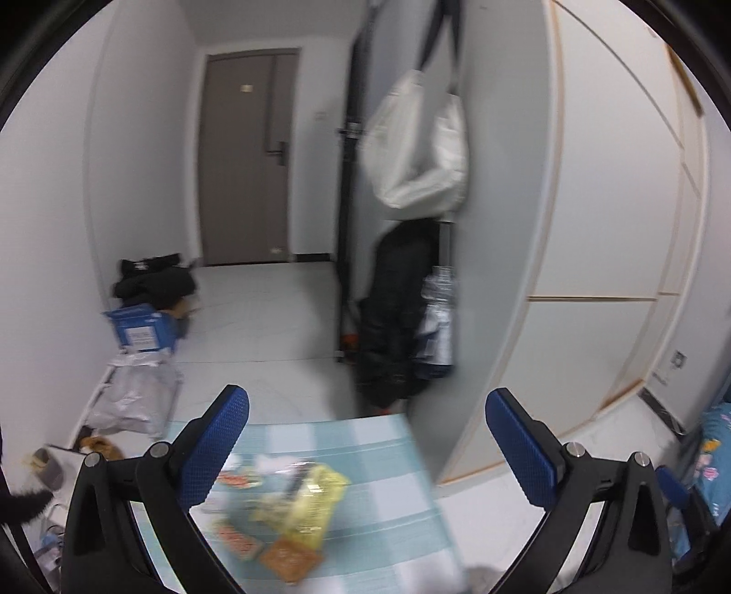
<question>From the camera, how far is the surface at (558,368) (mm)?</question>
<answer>513mm.</answer>
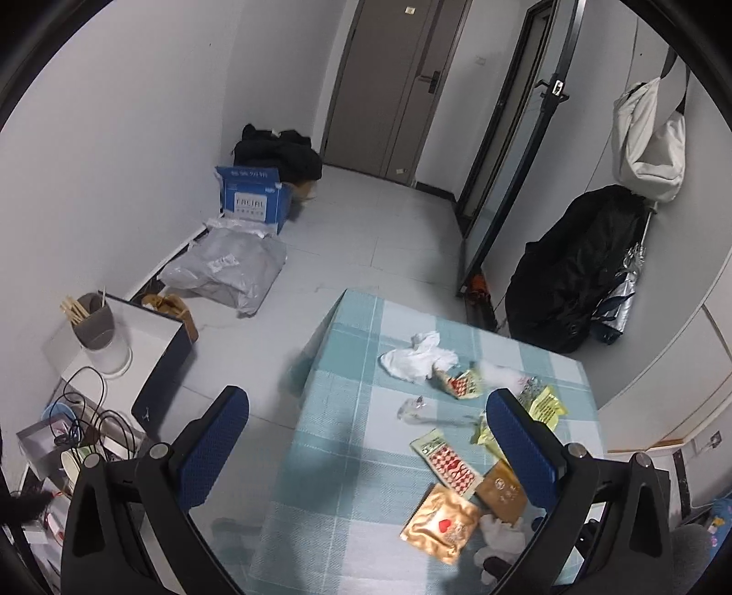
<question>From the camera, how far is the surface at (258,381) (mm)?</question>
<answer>686mm.</answer>
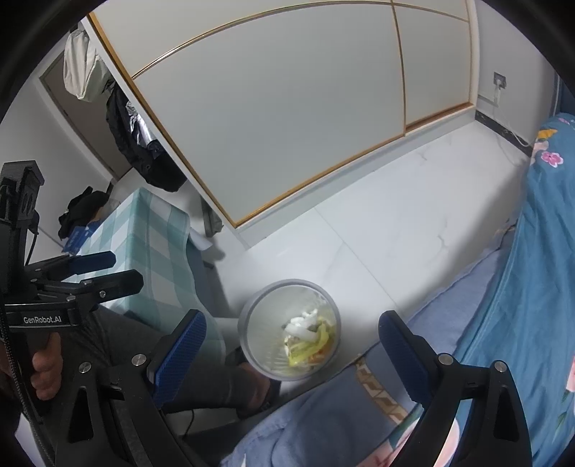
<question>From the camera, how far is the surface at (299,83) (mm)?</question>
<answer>468mm.</answer>
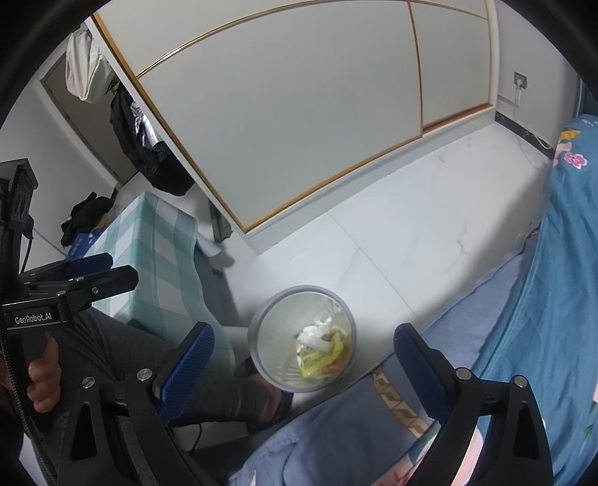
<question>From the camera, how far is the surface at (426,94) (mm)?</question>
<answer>613mm.</answer>
